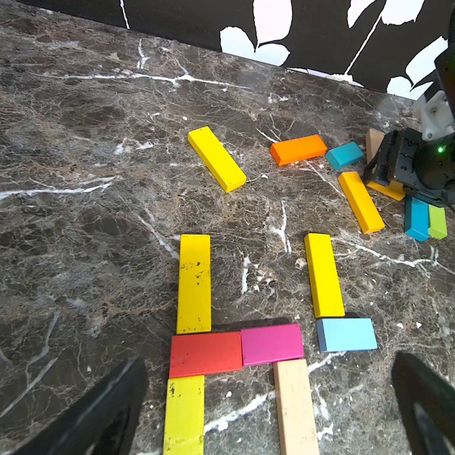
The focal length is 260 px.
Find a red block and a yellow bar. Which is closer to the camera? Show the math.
Red block: pixel (202, 353), depth ≈ 21.7 cm
Yellow bar: pixel (205, 143), depth ≈ 32.7 cm
Comparison: 21.7 < 32.7
Answer: red block
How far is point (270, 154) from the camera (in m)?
0.37
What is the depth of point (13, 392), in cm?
18.3
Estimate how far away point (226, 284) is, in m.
0.27
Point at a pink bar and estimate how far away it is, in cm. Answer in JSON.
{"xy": [270, 345], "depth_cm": 23.7}
